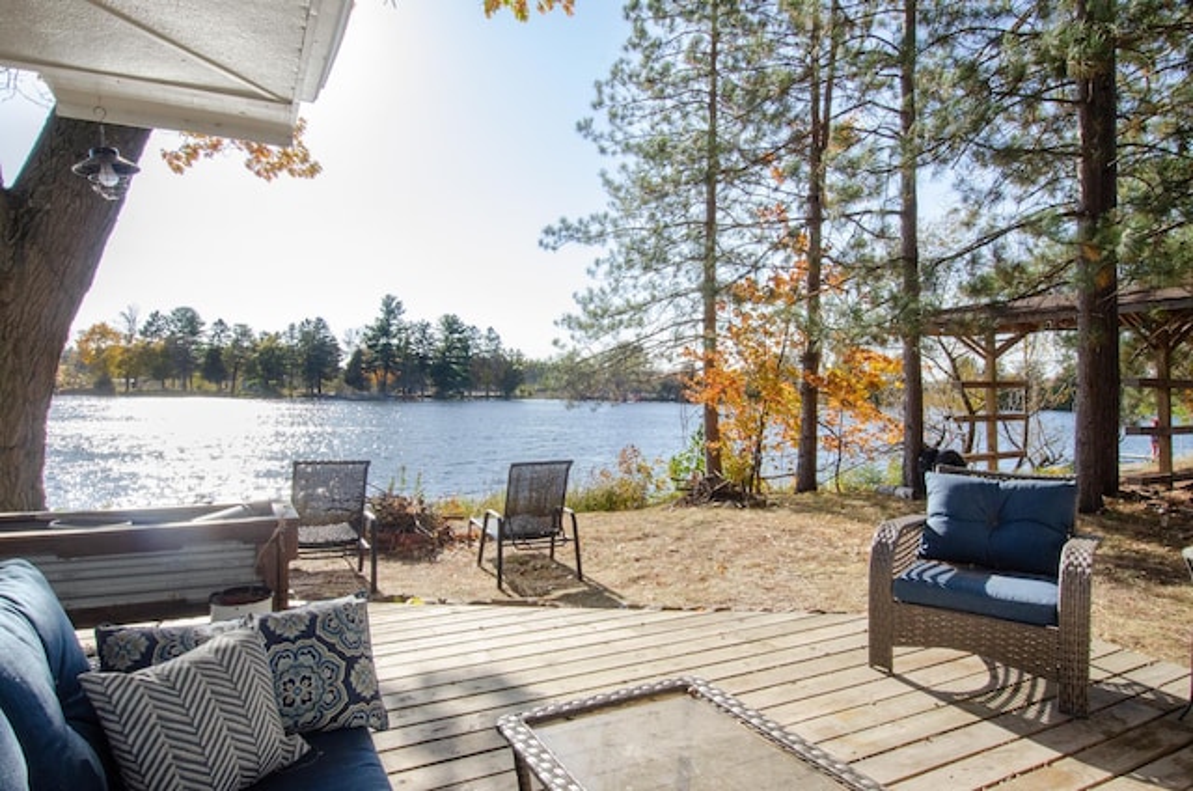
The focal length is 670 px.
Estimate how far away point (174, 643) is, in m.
1.57
